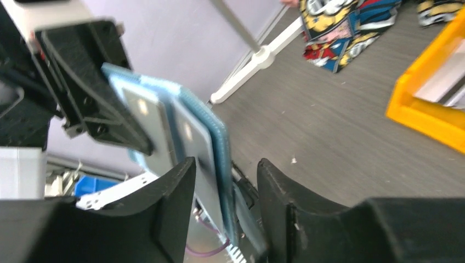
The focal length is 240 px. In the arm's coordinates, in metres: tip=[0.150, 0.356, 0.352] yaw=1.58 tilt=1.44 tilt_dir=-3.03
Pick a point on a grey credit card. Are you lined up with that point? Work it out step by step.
Grey credit card: pixel (192, 131)
Where the gripper would land if lowered vertically: (224, 163)
Error right in the picture ~ -0.003 m
Error up in the picture ~ 0.012 m
Picture right, in the arm's axes = (cos(yaw), sin(yaw)) = (cos(1.58), sin(1.58)) = (-0.009, 1.000)
Picture up, in the arm's axes = (-sin(yaw), cos(yaw)) = (-1.000, -0.009)
Move = error right * picture right + error up * picture up = -0.003 * (-0.009, 1.000) + 0.012 * (-1.000, -0.009) = (-0.012, -0.003) m
New position = tip + move = (0.150, 0.356) + (-0.012, -0.003) = (0.138, 0.353) m
Length of the move = sqrt((-0.012)**2 + (-0.003)**2) = 0.012 m
Lined up (within 0.02 m)? 0.012 < 0.02, so yes
